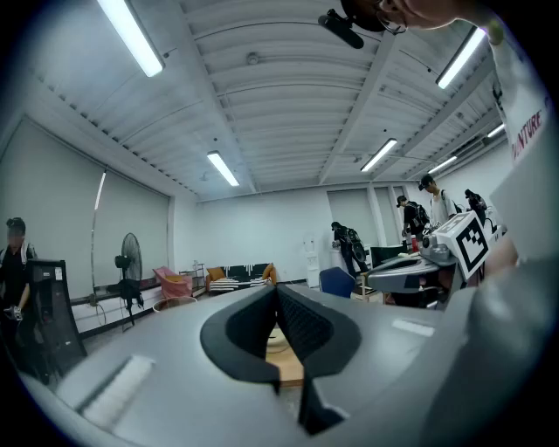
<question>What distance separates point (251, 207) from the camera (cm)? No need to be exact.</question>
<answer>Roughly 397 centimeters.</answer>
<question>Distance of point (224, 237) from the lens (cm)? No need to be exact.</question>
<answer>Roughly 380 centimeters.</answer>
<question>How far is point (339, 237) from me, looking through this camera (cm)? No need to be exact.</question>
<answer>Roughly 300 centimeters.</answer>
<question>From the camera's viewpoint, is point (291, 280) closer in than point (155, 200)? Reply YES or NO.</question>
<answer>NO.</answer>
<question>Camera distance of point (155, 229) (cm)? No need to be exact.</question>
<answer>Roughly 238 centimeters.</answer>
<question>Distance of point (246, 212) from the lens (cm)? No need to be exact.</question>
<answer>Roughly 394 centimeters.</answer>
